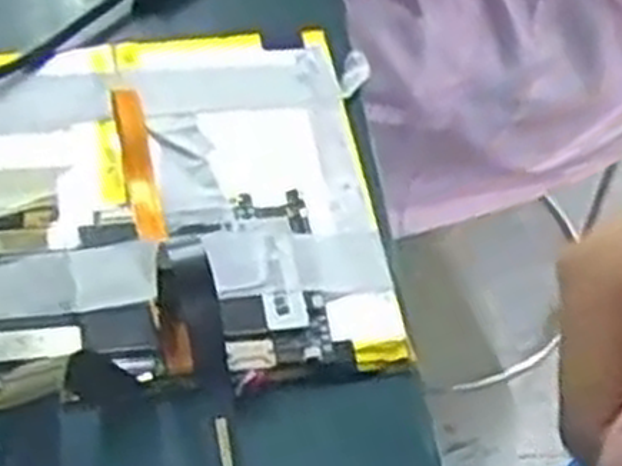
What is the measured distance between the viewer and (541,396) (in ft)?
3.779

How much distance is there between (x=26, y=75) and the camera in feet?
1.070

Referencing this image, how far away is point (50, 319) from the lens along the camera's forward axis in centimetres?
26.6

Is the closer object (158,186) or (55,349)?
(55,349)

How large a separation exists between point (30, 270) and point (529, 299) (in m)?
1.009

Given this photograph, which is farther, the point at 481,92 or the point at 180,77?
the point at 481,92

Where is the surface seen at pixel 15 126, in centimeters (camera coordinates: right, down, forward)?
(-8.4, -3.0, 31.2)

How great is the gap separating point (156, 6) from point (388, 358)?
0.152 metres

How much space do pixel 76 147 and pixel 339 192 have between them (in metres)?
0.074

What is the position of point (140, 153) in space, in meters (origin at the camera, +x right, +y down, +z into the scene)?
(-0.047, -0.022, 0.308)

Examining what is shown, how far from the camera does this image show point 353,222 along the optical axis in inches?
11.78

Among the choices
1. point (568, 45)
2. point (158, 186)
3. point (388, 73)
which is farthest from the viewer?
point (568, 45)

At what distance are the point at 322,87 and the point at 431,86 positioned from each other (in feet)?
1.314

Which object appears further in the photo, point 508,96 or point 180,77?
point 508,96

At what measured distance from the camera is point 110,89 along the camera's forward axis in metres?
0.321

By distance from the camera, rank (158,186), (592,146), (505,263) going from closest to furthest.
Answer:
(158,186)
(592,146)
(505,263)

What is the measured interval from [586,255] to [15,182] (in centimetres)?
15.0

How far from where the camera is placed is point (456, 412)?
1.130 metres

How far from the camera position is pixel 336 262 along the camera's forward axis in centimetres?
28.7

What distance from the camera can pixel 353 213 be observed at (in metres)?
0.301

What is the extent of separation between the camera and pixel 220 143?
0.313 m

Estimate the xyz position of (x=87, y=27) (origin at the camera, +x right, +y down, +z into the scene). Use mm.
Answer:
(-69, -63, 344)

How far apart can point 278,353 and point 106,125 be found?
3.59 inches
